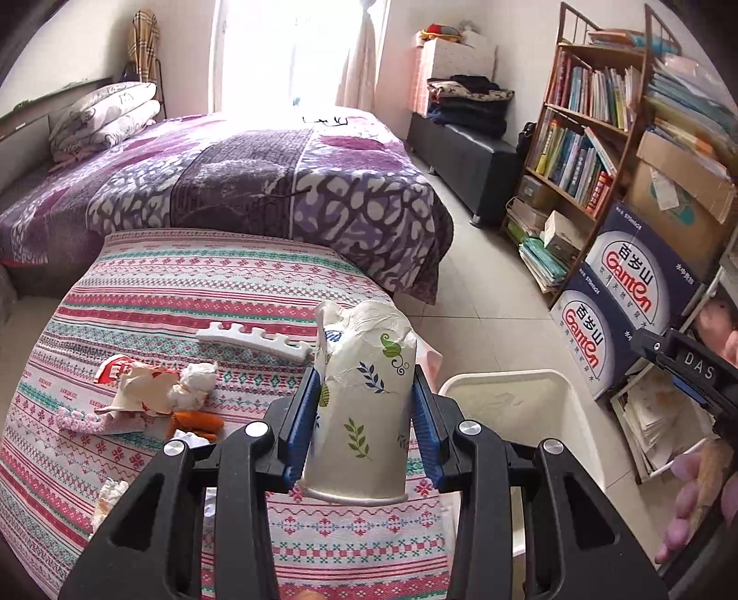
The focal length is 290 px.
To keep a napkin apart from the patterned cloth near [155, 286], which side of the photo, right or left, should it be placed on? Answer: Right.
To move the patterned cloth near [155, 286] toward the middle of the image, do I slide it left or right? Answer: Right.
